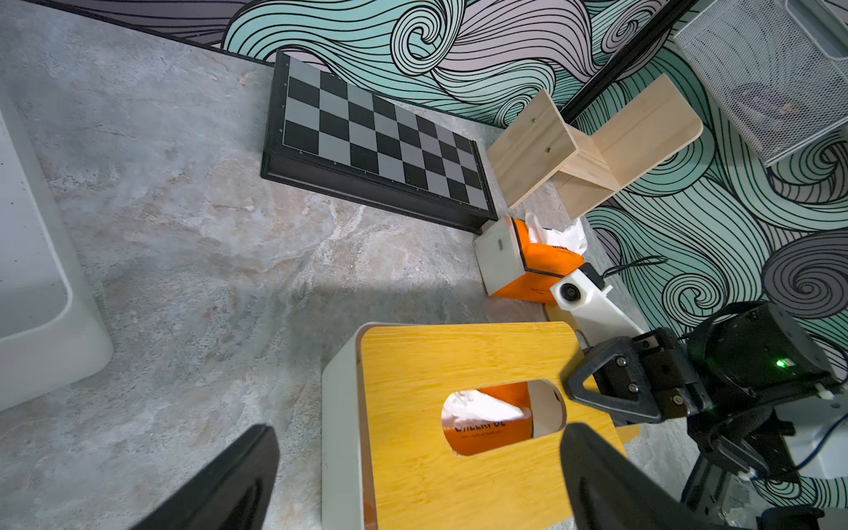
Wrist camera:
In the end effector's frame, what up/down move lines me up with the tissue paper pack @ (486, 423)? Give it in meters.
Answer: down by 0.111
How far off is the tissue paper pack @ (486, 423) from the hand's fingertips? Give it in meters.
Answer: 0.152
